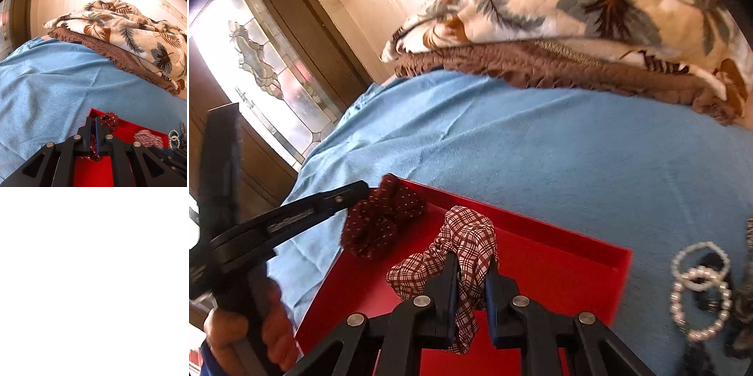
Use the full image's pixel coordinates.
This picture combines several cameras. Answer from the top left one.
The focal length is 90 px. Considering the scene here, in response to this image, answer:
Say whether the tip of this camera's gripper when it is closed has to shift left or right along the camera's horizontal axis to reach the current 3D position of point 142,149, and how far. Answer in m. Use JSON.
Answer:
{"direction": "right", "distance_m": 0.040}

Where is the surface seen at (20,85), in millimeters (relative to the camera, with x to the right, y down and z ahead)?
(-208, -25, 186)

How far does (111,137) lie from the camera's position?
0.243 feet

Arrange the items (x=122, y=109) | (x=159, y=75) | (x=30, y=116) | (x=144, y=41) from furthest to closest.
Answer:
(x=159, y=75) > (x=144, y=41) > (x=122, y=109) > (x=30, y=116)

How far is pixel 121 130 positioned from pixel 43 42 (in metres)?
0.470

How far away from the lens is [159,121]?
8.94 inches

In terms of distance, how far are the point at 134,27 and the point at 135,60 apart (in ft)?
0.523

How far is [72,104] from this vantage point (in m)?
0.204

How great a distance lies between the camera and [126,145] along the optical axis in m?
0.066

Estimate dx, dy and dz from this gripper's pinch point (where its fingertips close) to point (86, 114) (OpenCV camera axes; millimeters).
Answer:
(-16, 8, 68)

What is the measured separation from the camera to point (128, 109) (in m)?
0.233

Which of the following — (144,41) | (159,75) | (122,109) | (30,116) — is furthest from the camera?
(159,75)

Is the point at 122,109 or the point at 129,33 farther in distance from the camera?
the point at 129,33

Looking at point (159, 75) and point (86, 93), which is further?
point (159, 75)

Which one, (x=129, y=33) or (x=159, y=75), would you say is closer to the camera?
(x=129, y=33)

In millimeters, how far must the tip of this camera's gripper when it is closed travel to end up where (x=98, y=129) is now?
40

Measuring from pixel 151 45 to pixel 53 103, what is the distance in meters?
0.388

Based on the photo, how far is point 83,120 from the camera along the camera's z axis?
0.185 meters

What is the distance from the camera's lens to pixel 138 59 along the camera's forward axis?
318 mm

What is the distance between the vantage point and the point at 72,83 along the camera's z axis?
0.796ft

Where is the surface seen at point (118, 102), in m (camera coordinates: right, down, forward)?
(0.070, 0.024, 0.239)

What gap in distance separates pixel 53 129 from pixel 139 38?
406 millimetres

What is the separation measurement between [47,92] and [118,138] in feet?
0.663

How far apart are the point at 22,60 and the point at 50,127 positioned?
12.32 inches

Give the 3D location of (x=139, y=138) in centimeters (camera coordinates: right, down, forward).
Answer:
(8.5, 8.2, 13.2)

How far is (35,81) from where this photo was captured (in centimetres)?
20.9

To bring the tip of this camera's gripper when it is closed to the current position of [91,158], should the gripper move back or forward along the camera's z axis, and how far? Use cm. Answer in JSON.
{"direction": "back", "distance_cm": 2.8}
